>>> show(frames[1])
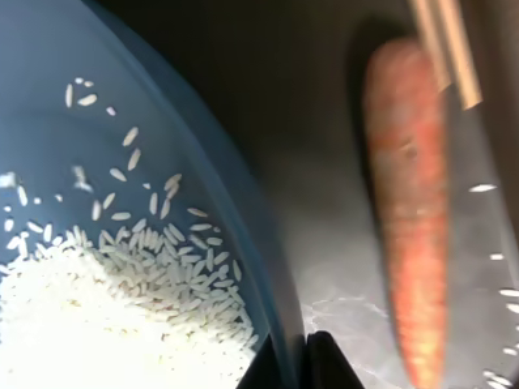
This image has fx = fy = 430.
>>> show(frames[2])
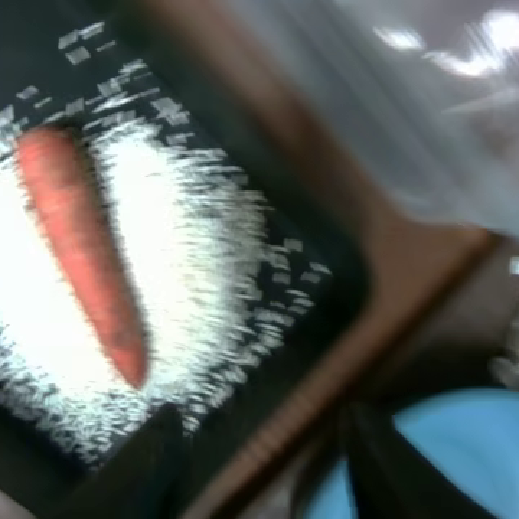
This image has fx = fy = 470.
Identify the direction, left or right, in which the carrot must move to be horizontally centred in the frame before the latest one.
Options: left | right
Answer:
left
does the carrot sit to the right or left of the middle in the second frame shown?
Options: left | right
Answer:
left
